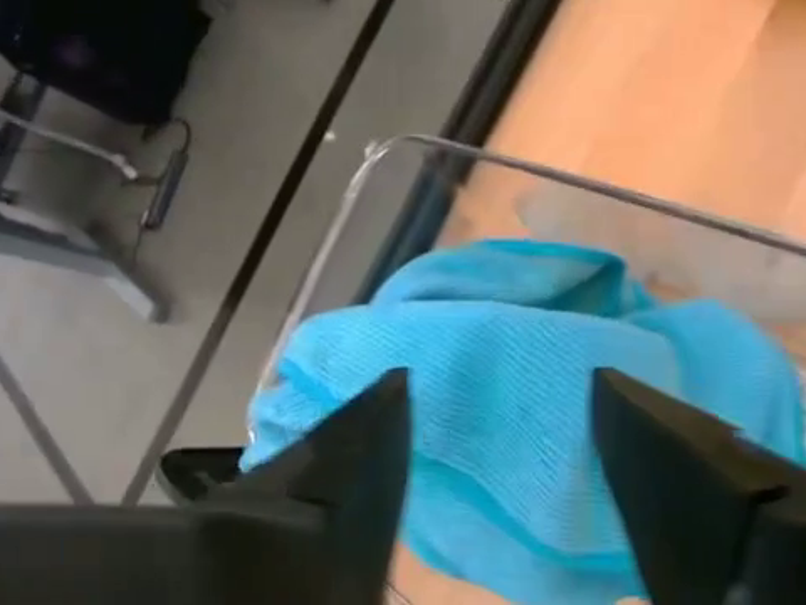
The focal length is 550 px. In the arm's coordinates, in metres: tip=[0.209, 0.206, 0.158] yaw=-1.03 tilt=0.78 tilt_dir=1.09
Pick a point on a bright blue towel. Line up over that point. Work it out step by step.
Bright blue towel: pixel (534, 378)
Where the gripper would land: (540, 413)
Gap right in the image ≈ -0.001 m
Gap up in the image ≈ 0.009 m
Image right, in the arm's axes = (cos(yaw), sin(yaw)) = (cos(-1.03), sin(-1.03)) = (0.515, -0.857)
Image up, in the arm's axes = (-sin(yaw), cos(yaw)) = (0.857, 0.515)
Move = gap right × image right + gap up × image up = -0.001 × (0.515, -0.857) + 0.009 × (0.857, 0.515) = (0.007, 0.005) m
Goal = tip + move = (0.209, 0.206) + (0.007, 0.005) = (0.216, 0.211) m
Length of the move = √(0.007² + 0.005²) = 0.009 m
Lined up to begin with (within 0.02 m)? 0.009 < 0.02, so yes
